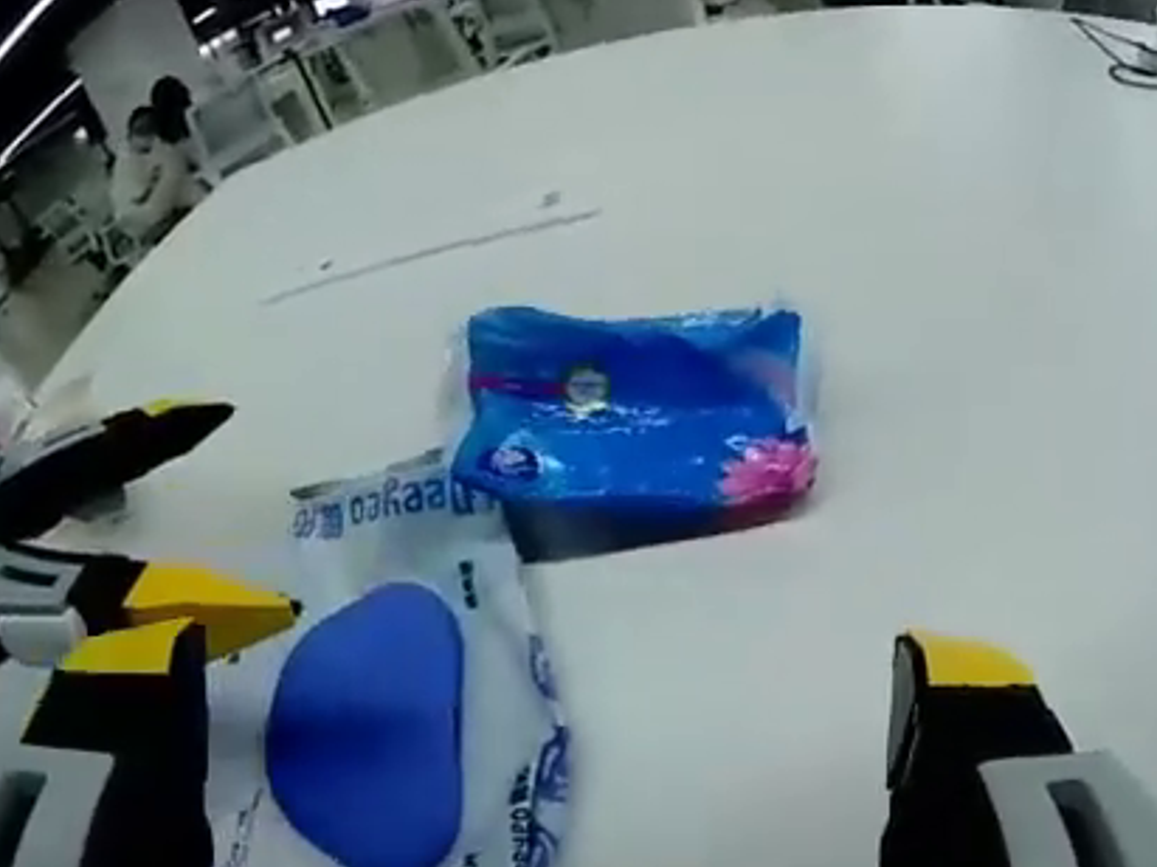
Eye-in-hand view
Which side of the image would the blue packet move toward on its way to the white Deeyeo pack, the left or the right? left
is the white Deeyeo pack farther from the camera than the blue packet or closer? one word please closer
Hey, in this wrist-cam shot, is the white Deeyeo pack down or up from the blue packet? down
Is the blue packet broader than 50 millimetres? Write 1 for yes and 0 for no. 1
